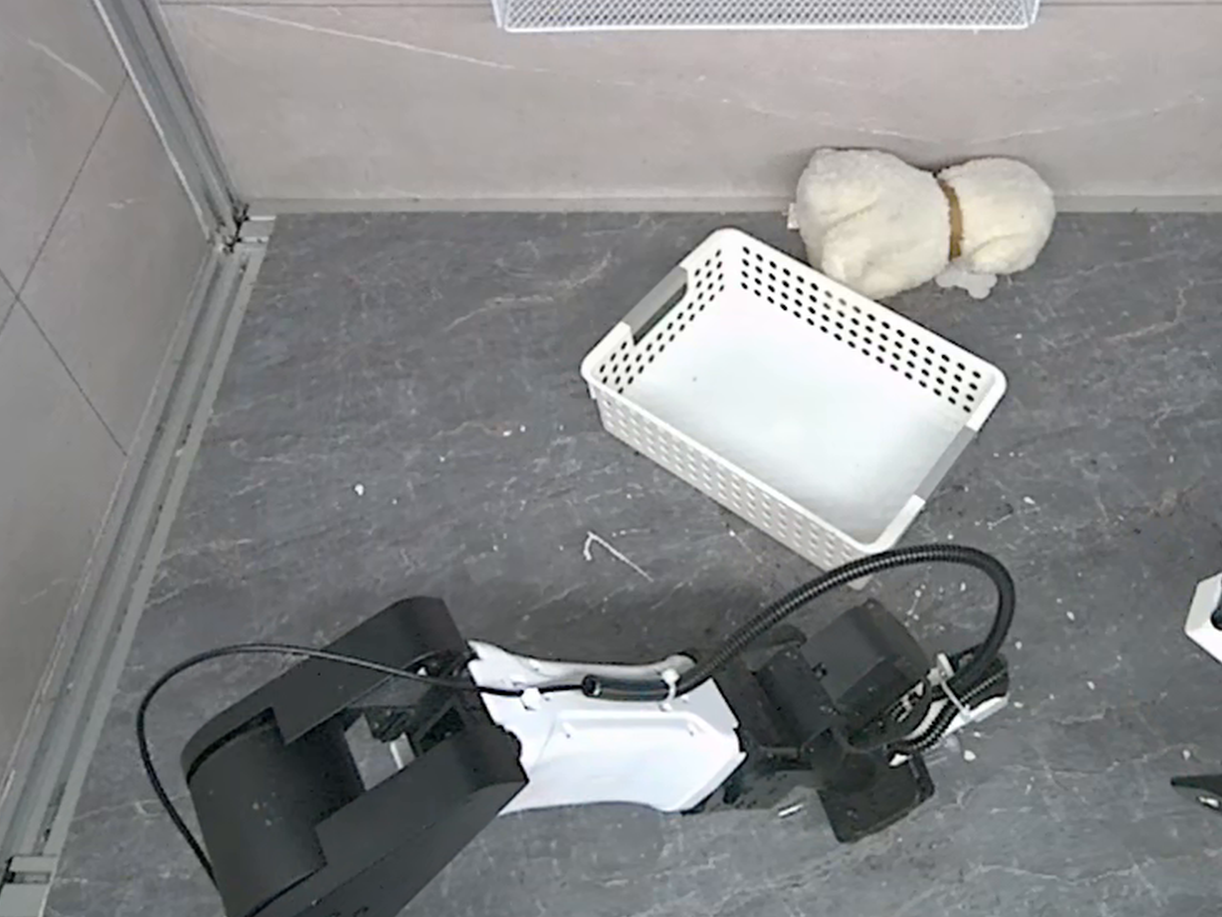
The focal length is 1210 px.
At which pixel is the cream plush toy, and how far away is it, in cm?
(882, 224), 108.8 cm
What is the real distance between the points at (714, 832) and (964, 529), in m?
0.319
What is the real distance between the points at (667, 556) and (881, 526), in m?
0.182
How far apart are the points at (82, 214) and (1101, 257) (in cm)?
92.7
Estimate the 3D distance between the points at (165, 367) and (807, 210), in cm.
64.1
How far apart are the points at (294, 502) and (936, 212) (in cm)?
61.2
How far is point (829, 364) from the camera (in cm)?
109.4
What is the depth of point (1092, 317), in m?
1.150
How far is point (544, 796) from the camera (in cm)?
53.9
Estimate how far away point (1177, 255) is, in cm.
120.0
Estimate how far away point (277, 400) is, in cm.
108.8
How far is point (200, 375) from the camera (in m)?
1.133
